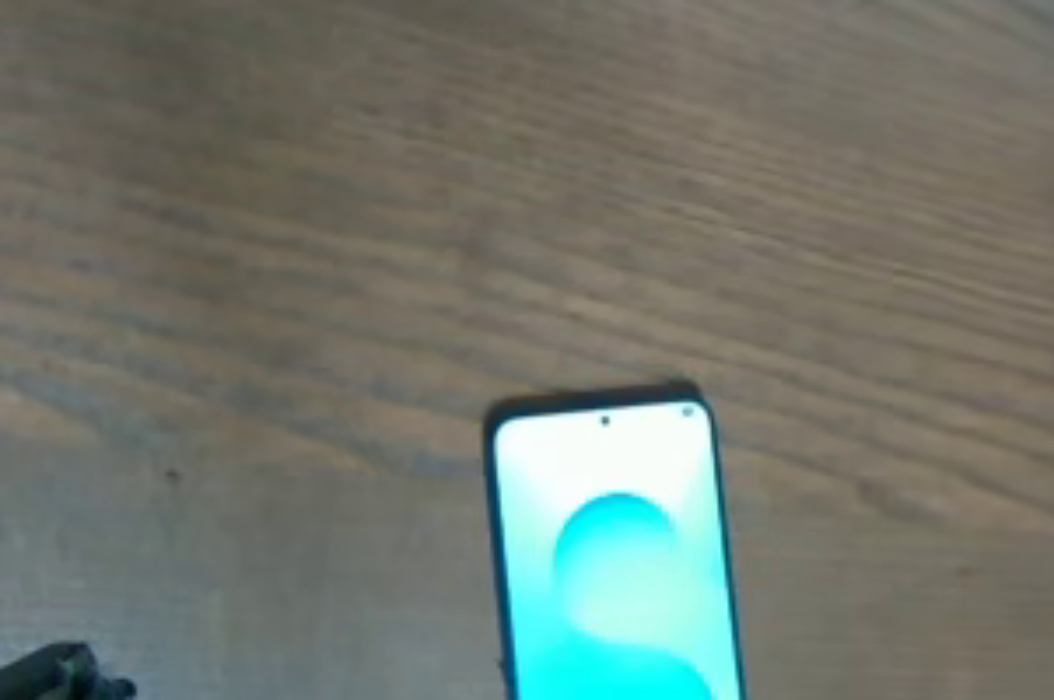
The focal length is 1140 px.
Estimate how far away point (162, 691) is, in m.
0.30
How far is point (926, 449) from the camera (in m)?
0.41
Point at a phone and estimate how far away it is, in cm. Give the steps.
Pixel: (618, 607)
Opposite edges: (508, 675), (738, 651)
Apparent span = sqrt((738 - 508)^2 + (675 - 651)^2) = 231 px
Real span ≈ 7.4 cm
Depth = focal length * real span / apparent span = 1140 * 7.4 / 231 = 36.5 cm
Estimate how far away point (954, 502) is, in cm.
41.6
